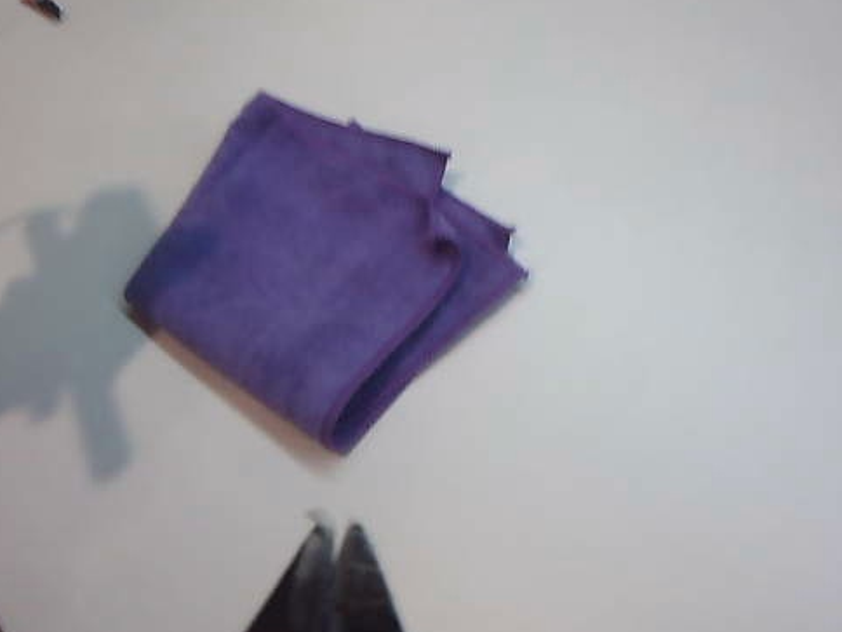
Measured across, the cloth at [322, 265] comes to 6.6 inches.
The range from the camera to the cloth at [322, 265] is 16.5 inches.
